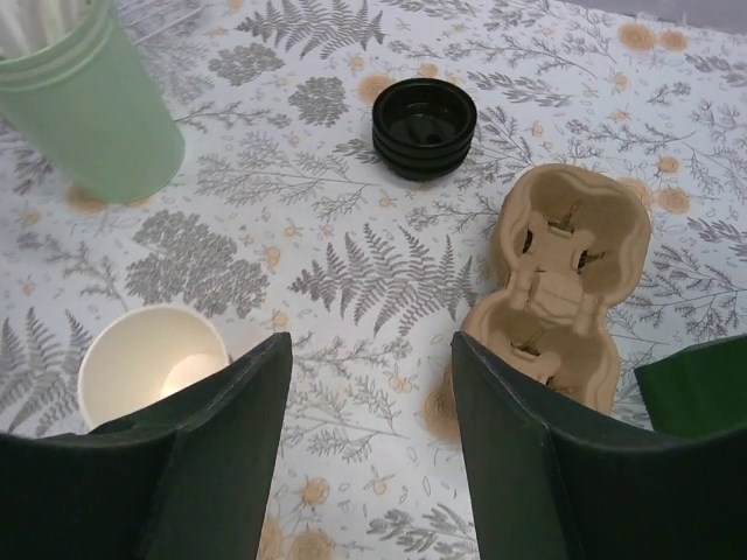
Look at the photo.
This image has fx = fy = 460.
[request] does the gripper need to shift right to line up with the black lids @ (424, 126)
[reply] Yes.
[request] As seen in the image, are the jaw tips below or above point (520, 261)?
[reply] Below.
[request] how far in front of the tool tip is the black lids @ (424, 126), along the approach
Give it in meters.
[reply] 0.289
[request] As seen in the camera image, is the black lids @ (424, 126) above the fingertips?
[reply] Yes.
